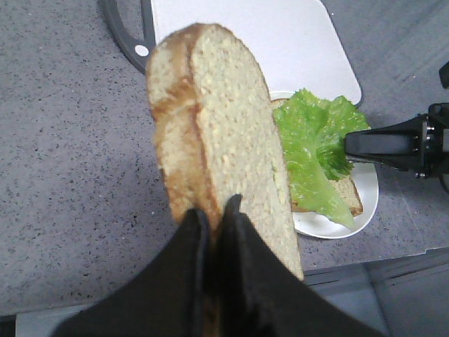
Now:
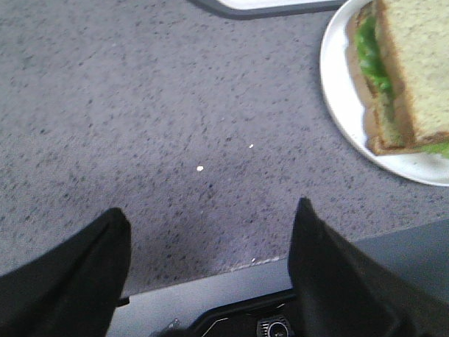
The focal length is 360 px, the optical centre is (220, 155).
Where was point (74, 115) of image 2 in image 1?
[26, 137]
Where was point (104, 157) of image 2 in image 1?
[46, 176]
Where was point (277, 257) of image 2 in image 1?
hidden
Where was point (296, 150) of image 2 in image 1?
hidden
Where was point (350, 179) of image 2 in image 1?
hidden
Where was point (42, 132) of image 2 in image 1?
out of view
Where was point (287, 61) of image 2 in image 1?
hidden
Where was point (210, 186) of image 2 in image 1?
[137, 214]
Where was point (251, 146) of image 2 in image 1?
hidden
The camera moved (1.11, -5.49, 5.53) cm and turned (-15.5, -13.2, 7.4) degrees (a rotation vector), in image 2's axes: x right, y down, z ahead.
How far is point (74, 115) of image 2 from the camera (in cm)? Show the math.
Same point in image 1: (26, 137)
Lens distortion: small
With the camera's turn undone = (26, 137) rotated by (15.5, 13.2, -7.4) degrees = (111, 61)
Parallax in y = 61 - 115 = -54 px
Pixels from centre = 61 - 155 = -94 px
Depth = (focal length × move down - pixels from centre × move ahead) / parallax = (360 × (-5.49) - (-94) × 5.53) / (-54) = (-1976.4 - (-519.82)) / (-54) = -1456.58 / (-54) = 27.0 cm
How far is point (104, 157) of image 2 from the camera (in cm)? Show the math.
Same point in image 1: (46, 176)
Lens distortion: small
With the camera's turn undone = (46, 176) rotated by (15.5, 13.2, -7.4) degrees = (136, 95)
Parallax in y = 95 - 157 = -62 px
Pixels from centre = 95 - 155 = -60 px
Depth = (focal length × move down - pixels from centre × move ahead) / parallax = (360 × (-5.49) - (-60) × 5.53) / (-62) = (-1976.4 - (-331.8)) / (-62) = -1644.6 / (-62) = 26.5 cm
